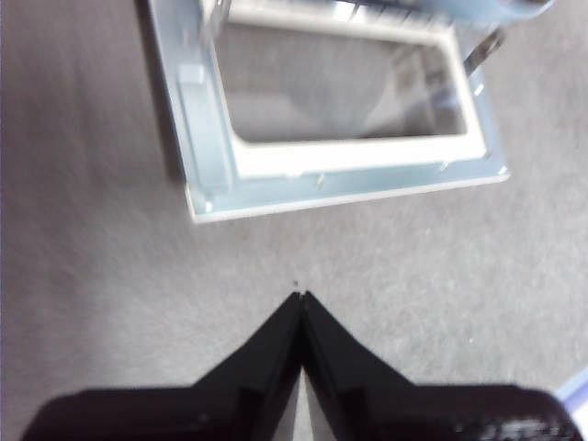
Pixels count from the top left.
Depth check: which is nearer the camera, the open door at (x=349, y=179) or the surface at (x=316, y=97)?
open door at (x=349, y=179)

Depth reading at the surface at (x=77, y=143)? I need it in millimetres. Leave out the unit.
237

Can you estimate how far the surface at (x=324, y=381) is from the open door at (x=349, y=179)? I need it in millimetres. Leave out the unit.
203

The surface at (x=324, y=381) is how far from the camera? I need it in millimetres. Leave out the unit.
84

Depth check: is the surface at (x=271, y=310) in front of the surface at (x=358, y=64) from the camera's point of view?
yes

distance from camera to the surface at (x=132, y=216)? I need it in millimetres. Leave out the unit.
245

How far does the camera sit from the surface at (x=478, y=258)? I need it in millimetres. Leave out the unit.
396

